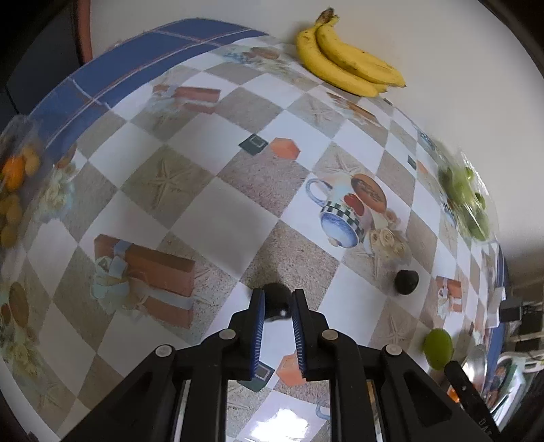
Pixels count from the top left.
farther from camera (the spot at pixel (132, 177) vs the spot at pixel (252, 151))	spot at pixel (252, 151)
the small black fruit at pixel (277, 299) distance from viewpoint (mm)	134
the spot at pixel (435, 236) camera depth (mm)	230
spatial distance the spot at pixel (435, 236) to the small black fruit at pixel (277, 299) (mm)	245
